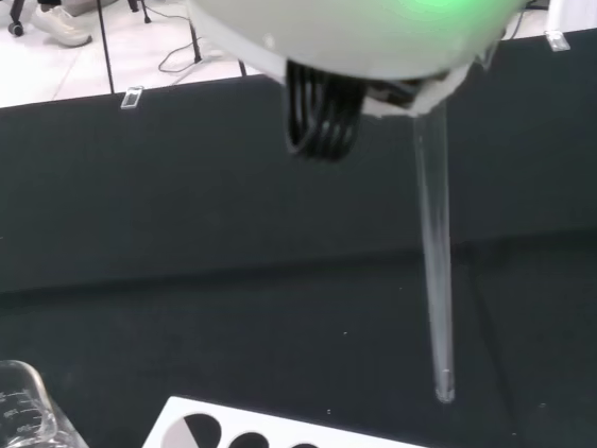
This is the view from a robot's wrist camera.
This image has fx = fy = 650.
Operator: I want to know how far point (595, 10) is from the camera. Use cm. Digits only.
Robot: 137.7
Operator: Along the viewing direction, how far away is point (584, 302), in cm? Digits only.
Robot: 46.5
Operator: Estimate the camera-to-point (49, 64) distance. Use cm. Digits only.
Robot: 270.5
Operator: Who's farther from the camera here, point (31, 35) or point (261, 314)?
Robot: point (31, 35)
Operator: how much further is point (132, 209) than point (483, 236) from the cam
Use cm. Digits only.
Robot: 9.9
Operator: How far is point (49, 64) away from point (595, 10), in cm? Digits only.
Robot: 211.8
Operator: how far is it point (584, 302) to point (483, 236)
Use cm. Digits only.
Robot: 9.7
